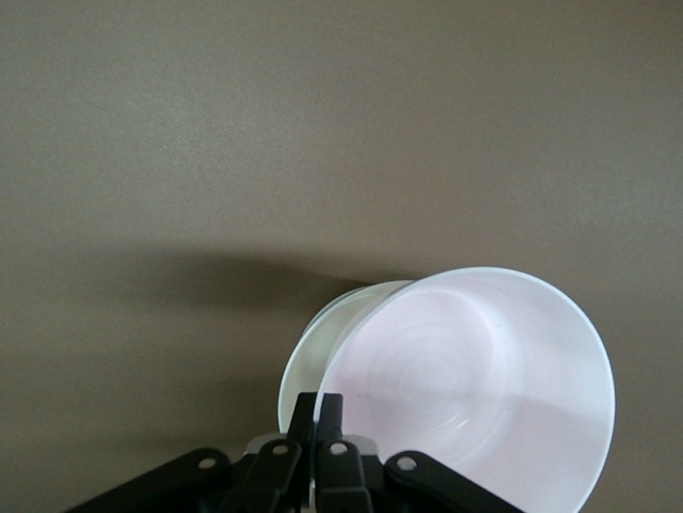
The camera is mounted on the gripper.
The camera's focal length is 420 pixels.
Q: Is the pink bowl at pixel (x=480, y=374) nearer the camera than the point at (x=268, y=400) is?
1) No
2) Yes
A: 2
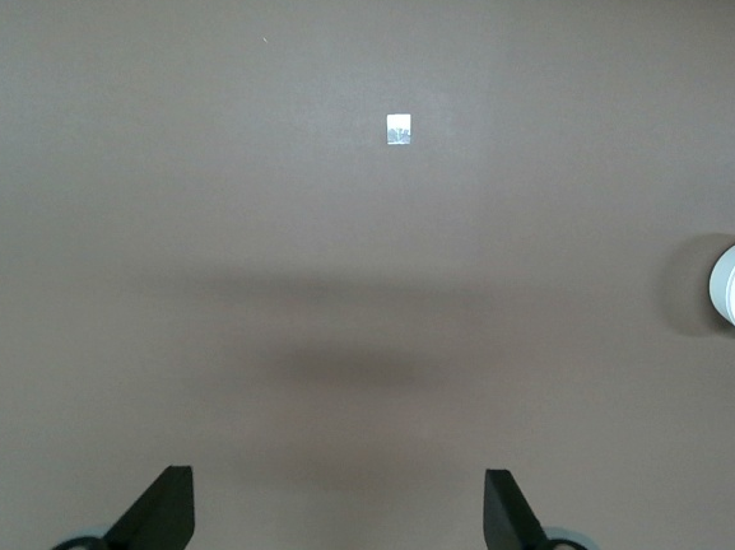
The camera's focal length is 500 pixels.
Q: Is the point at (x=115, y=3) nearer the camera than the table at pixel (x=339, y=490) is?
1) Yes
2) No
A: 1
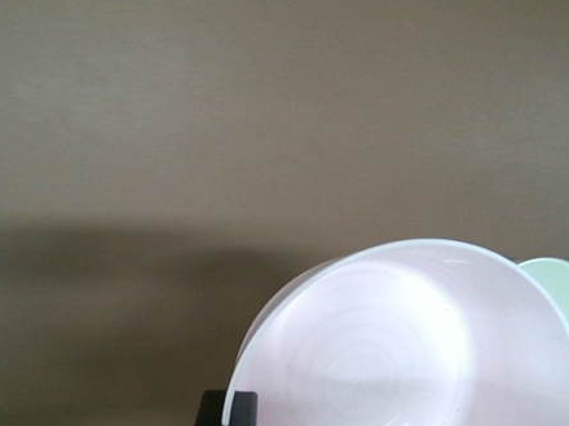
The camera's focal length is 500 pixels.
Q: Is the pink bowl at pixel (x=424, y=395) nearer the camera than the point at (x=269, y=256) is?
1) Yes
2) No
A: 1
